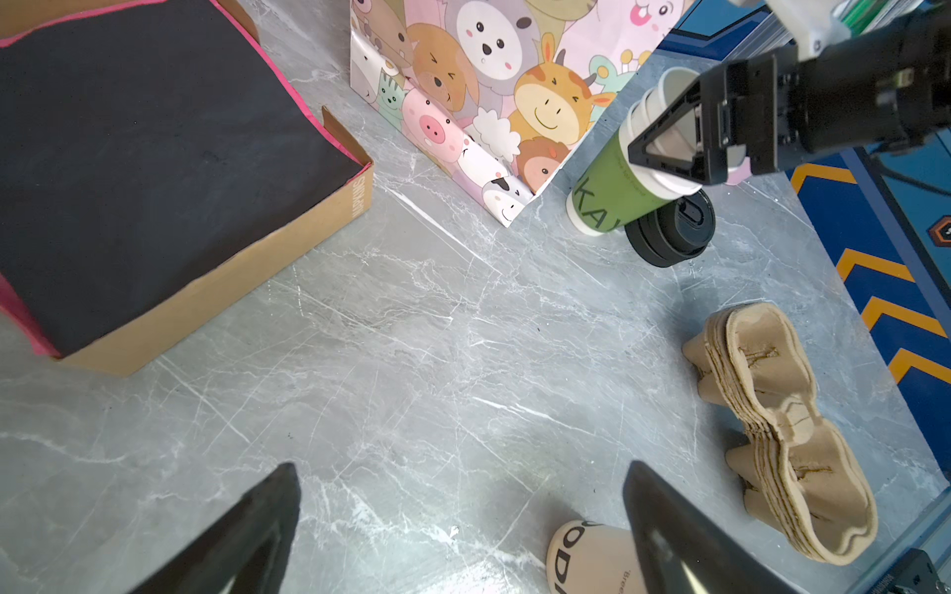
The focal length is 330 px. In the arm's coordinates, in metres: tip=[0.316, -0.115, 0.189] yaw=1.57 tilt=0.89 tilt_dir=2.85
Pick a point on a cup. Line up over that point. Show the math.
Cup: at (592, 553)
Where the gripper would land: (388, 450)
Gap right in the picture: about 0.135 m
Gap up in the picture: about -0.061 m
Picture right, in the arm's axes = (cos(yaw), sin(yaw)) = (cos(1.57), sin(1.57)) = (0.001, 1.000)
Picture up, in the arm's axes = (-sin(yaw), cos(yaw)) = (-1.000, 0.001)
Move = gap right * picture right + gap up * picture up = 0.135 * (0.001, 1.000) + (-0.061) * (-1.000, 0.001) = (0.061, 0.135) m
Goal = tip + move = (0.316, -0.115) + (0.061, 0.135) = (0.377, 0.020) m
Length of the move = sqrt(0.061^2 + 0.135^2) = 0.148 m
Lined up already (within 0.02 m)? 0.148 >= 0.02, so no
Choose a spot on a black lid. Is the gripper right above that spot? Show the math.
Black lid: at (671, 233)
Where the gripper would land: (388, 450)
Gap right in the picture: about 0.287 m
Gap up in the picture: about 0.201 m
Picture right, in the arm's axes = (cos(yaw), sin(yaw)) = (cos(1.57), sin(1.57)) = (0.001, 1.000)
Picture up, in the arm's axes = (-sin(yaw), cos(yaw)) = (-1.000, 0.001)
Move = gap right * picture right + gap up * picture up = 0.287 * (0.001, 1.000) + 0.201 * (-1.000, 0.001) = (-0.201, 0.287) m
Goal = tip + move = (0.316, -0.115) + (-0.201, 0.287) = (0.115, 0.172) m
Length of the move = sqrt((-0.201)^2 + 0.287^2) = 0.350 m
Lined up (within 0.02 m)? 0.350 >= 0.02, so no
